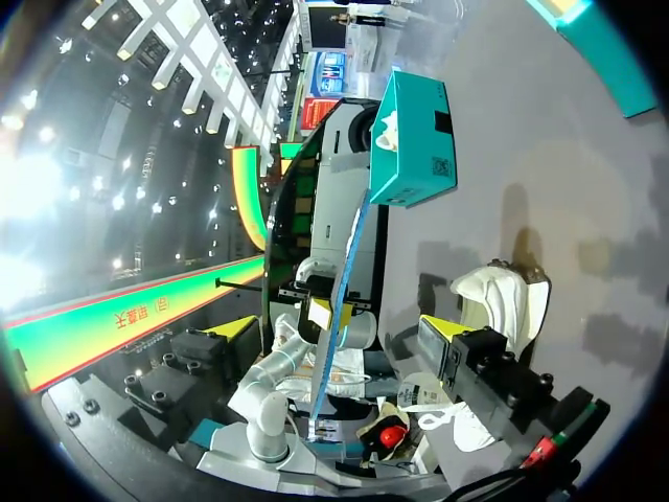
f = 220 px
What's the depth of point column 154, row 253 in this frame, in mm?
Point column 154, row 253 sits about 3845 millimeters away.
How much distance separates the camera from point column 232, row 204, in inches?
It's 243.3 inches away.
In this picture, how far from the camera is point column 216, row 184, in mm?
5711 millimeters.
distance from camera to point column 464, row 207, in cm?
39.8 centimeters from the camera.
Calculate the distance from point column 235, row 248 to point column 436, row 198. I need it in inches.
About 260.6 inches, straight-line.
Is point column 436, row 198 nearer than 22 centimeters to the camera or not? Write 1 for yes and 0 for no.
0
